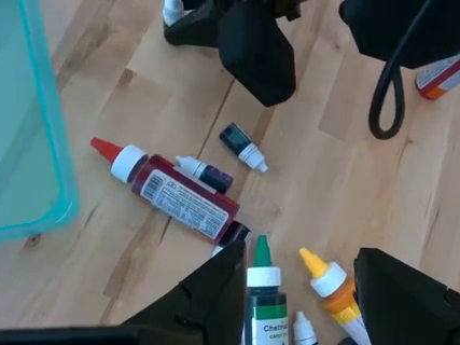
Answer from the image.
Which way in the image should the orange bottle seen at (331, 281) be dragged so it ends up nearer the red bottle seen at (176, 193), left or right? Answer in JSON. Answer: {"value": "left"}
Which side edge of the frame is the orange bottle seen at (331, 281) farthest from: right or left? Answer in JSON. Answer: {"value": "left"}
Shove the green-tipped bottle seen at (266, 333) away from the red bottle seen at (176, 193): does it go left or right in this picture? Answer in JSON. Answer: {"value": "right"}
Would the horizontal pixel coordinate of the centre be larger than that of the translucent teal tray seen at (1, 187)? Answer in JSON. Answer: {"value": "yes"}
